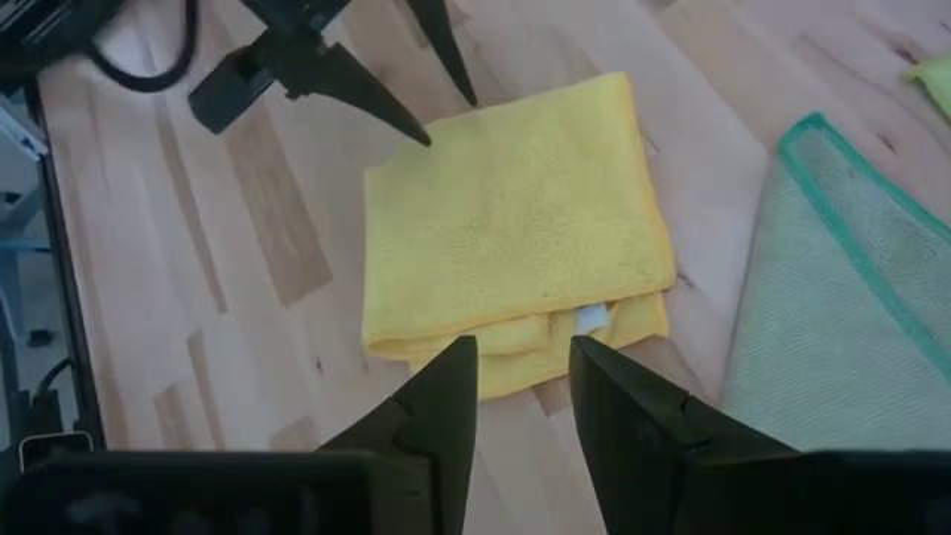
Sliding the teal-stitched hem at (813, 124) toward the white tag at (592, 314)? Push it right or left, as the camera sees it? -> left
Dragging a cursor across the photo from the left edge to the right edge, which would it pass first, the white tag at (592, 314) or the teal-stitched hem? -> the white tag
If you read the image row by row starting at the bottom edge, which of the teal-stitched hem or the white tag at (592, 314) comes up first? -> the white tag
